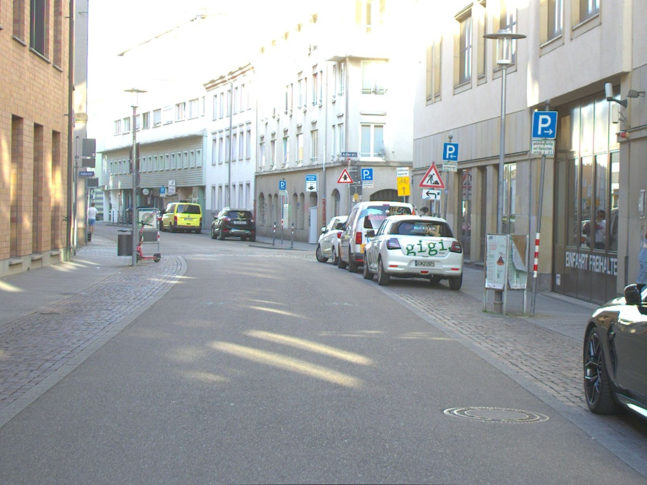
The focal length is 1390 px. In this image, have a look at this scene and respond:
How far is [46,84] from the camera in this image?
108 feet

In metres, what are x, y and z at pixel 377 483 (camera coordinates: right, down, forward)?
(0.29, 1.28, 7.42)

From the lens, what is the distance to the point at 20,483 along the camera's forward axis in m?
7.53

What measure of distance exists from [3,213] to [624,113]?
41.1 feet

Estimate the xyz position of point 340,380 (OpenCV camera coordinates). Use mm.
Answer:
(143, 1154, 11629)

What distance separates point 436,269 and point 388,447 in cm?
1989

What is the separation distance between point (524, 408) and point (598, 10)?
17007mm

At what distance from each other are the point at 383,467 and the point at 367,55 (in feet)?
166

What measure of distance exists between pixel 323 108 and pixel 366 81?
23.3ft

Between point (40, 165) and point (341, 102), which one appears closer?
point (40, 165)

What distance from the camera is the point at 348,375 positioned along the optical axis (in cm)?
1201

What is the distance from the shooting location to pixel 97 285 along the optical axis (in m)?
26.5

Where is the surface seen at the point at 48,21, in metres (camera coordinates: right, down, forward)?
(-6.85, -5.46, 34.49)

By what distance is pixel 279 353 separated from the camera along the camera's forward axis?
44.9ft

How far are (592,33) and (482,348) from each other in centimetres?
1284

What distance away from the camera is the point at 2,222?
27.8 metres

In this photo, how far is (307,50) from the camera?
6825 cm

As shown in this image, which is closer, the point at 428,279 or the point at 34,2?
the point at 428,279

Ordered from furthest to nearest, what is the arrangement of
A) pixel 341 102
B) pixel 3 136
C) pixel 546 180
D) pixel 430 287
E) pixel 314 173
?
1. pixel 314 173
2. pixel 341 102
3. pixel 546 180
4. pixel 3 136
5. pixel 430 287

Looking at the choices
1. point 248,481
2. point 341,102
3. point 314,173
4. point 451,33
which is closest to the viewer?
point 248,481

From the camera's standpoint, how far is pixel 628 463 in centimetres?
842

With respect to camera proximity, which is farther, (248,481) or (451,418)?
(451,418)

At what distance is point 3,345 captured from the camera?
15028mm
